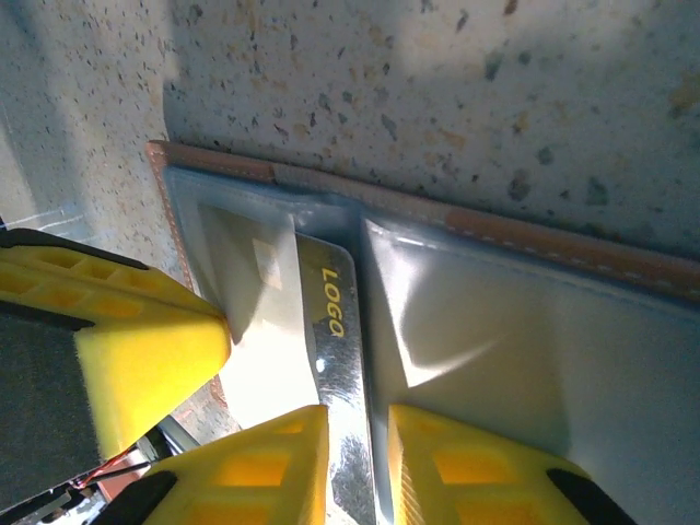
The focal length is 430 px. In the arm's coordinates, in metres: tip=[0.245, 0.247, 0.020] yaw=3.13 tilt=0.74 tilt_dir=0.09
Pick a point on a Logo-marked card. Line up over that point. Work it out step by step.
Logo-marked card: at (328, 299)
Where the gripper would land: (367, 416)
Error right in the picture ≈ -0.011 m
Error up in the picture ≈ 0.026 m
Picture right, in the arm's axes = (cos(yaw), sin(yaw)) = (cos(3.13), sin(3.13)) = (-1.000, 0.012)
Picture up, in the arm's axes = (-sin(yaw), cos(yaw)) = (-0.012, -1.000)
Move = error right × picture right + error up × picture up = -0.011 × (-1.000, 0.012) + 0.026 × (-0.012, -1.000) = (0.011, -0.026) m
New position = tip + move = (0.245, 0.247) + (0.011, -0.026) = (0.256, 0.221) m
Distance to move = √(0.011² + (-0.026)²) = 0.028 m
Lined up before the move (within 0.02 m)? 0.028 ≥ 0.02, so no
